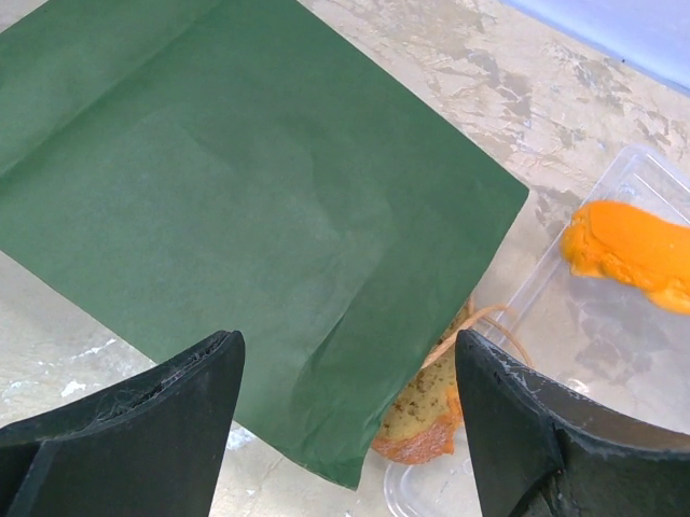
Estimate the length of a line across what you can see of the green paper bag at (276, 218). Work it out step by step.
Actual span ≈ 26.3 cm
Edge pixels: (7, 29), (439, 333)
Span in pixels = √((439 - 7)² + (333 - 29)²) = 528 px
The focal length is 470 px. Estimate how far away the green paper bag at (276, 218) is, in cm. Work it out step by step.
Distance = focal length · actual span / span in pixels = 470 · 26.3 / 528 = 23.4 cm
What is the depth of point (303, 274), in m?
0.226
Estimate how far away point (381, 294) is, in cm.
23.3
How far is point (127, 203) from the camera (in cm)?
21.8
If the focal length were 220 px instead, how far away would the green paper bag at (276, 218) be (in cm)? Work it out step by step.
Distance = focal length · actual span / span in pixels = 220 · 26.3 / 528 = 11.0 cm
